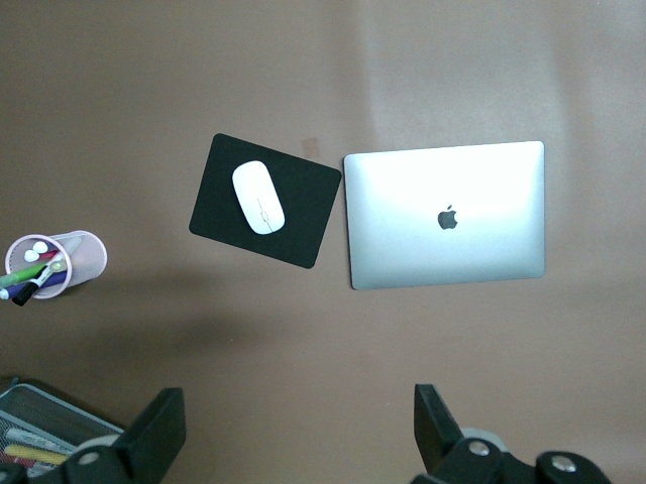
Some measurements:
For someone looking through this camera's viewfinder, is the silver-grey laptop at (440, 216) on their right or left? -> right
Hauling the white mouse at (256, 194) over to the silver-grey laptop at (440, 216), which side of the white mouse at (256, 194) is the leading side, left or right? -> right
